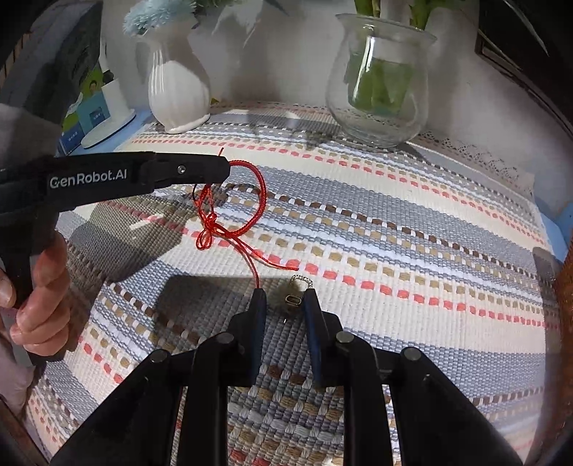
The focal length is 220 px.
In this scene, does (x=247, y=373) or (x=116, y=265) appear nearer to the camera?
(x=247, y=373)

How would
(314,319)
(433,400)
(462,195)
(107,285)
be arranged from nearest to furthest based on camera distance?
(433,400) < (314,319) < (107,285) < (462,195)

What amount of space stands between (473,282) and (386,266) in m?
0.084

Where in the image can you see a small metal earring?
[299,294]

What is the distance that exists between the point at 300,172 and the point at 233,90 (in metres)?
0.258

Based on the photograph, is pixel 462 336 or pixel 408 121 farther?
pixel 408 121

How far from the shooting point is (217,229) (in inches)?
6.44

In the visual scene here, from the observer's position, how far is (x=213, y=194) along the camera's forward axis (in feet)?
0.618

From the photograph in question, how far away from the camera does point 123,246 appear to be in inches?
6.11

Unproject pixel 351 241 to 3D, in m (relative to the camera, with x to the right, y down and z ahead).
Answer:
(0.046, 0.006, 0.155)

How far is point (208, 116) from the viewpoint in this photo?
295 millimetres

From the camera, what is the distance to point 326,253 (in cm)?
15.0

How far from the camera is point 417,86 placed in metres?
0.169

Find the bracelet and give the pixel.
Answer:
(247,204)

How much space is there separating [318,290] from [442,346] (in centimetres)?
9.4

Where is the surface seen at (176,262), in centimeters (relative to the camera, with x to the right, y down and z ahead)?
(-8.0, 2.1, 14.6)

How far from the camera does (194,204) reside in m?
0.182

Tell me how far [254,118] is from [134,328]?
0.961 feet

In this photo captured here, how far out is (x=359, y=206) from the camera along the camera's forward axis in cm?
17.7
